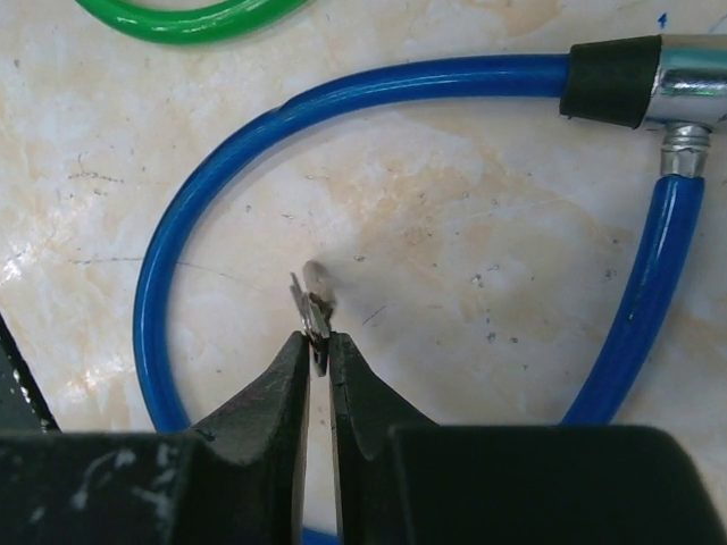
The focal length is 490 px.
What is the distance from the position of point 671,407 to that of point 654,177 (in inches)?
2.90

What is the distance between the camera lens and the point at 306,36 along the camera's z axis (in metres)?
0.180

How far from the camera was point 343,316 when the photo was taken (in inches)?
7.49

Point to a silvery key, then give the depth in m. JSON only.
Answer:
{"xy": [312, 312], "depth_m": 0.173}

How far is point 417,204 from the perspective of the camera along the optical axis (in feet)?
0.580

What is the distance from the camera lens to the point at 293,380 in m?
0.105

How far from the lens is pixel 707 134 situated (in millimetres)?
138

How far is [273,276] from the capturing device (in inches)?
7.73

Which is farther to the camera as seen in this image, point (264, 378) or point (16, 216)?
point (16, 216)

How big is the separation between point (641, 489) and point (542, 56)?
0.471 feet

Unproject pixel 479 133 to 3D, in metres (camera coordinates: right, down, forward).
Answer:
(0.039, -0.047, 0.168)

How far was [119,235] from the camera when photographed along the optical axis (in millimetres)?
216

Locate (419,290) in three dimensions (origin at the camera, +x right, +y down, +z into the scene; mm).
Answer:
(20, 6, 180)

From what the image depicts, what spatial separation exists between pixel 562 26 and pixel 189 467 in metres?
0.169

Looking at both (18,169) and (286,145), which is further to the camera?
(18,169)

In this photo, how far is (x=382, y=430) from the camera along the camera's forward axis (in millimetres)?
77

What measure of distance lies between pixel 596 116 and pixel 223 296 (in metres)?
0.150

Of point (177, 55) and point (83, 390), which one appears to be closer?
point (177, 55)

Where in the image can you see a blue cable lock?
[445, 74]
